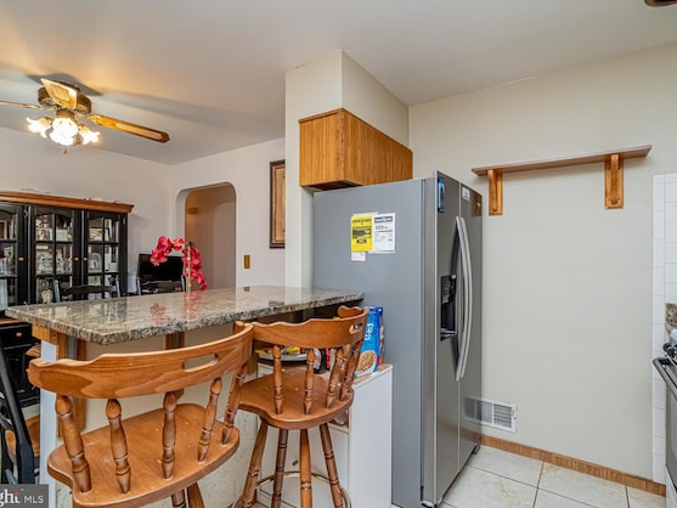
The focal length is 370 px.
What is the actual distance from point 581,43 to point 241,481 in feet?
9.50

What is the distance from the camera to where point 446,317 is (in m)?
1.98

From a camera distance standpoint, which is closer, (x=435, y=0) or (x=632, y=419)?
(x=435, y=0)

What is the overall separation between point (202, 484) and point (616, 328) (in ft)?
7.60

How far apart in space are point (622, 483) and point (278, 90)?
325 centimetres

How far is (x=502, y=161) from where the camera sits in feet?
8.07

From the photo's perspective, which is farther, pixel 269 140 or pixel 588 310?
pixel 269 140

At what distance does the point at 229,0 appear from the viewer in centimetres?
175

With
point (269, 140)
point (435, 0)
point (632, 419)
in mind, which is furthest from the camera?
point (269, 140)

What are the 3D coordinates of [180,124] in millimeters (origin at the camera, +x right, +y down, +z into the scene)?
(-1389, -1143, 3337)

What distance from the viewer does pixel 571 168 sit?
2.22 metres

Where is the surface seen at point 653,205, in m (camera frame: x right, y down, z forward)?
(1.74, -0.26, 1.98)

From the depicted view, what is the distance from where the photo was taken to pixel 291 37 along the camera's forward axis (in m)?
2.03

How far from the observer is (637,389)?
2.02 m

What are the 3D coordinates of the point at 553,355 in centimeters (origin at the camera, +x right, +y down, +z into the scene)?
(134, 63, 226)

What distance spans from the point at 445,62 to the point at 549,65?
640 mm

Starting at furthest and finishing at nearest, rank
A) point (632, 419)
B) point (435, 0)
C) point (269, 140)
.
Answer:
point (269, 140), point (632, 419), point (435, 0)

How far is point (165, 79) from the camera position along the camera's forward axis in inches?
100

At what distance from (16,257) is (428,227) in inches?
139

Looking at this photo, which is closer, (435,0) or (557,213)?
(435,0)

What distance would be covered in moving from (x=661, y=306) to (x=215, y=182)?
13.4 ft

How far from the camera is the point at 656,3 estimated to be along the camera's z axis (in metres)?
1.59

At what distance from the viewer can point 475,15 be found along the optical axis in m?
1.79
